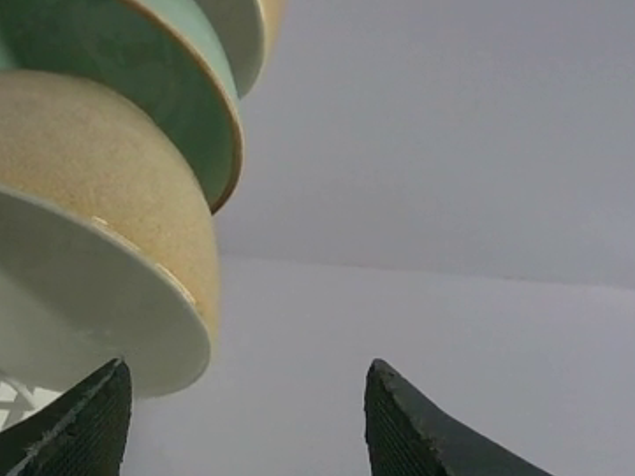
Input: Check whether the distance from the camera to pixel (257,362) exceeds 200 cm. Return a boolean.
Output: False
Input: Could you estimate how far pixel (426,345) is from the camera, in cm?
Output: 98.8 cm.
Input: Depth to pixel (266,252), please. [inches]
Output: 41.9 in.
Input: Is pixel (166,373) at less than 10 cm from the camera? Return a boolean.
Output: False
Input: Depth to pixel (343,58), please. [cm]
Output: 74.9 cm.
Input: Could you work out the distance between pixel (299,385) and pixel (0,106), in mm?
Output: 853 mm.
